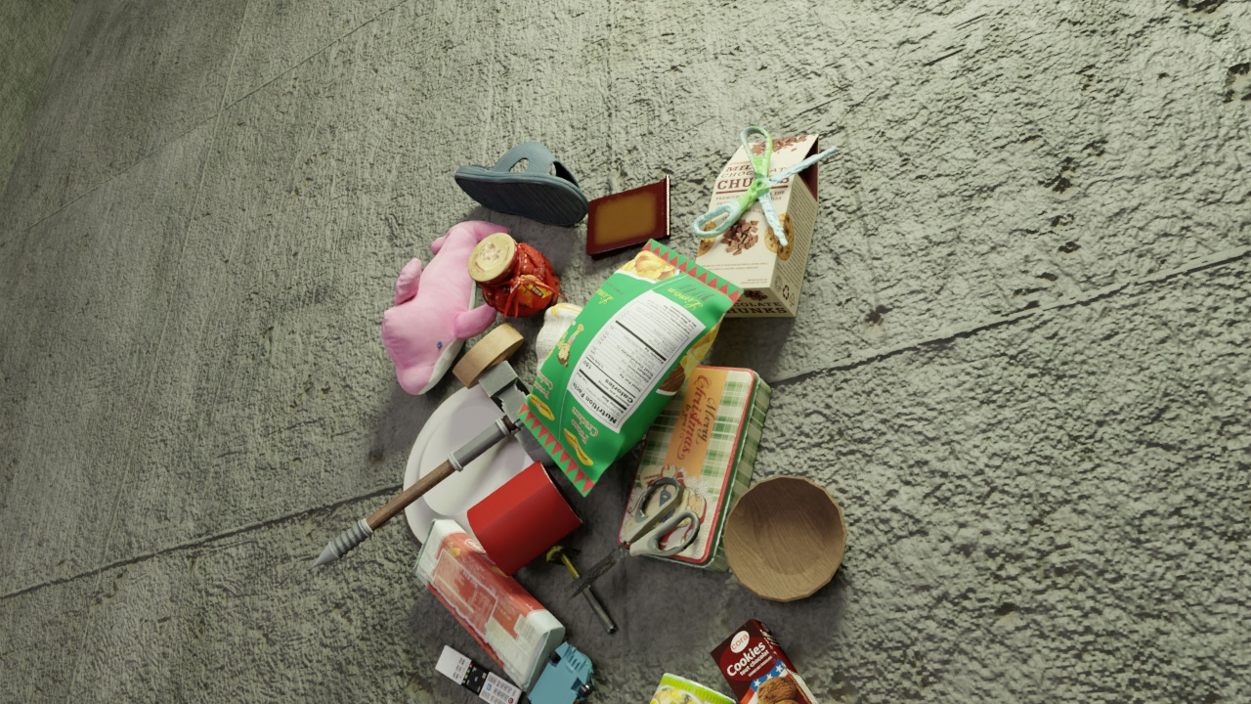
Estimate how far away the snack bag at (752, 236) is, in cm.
98.1
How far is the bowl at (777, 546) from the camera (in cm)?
83.4
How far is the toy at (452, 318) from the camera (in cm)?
119.4
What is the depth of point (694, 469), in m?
0.890
